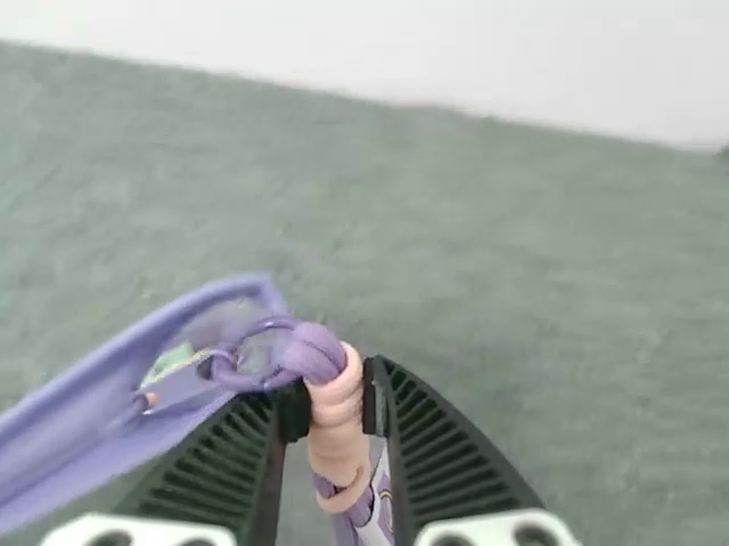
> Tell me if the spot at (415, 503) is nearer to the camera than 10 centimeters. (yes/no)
yes
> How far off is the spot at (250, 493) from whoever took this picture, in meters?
0.08 meters
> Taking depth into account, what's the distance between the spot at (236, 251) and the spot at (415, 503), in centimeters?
28 centimeters
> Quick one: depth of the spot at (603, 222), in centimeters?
40 centimeters
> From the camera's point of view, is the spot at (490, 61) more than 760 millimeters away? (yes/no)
no
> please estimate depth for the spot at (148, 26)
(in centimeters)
40 centimeters
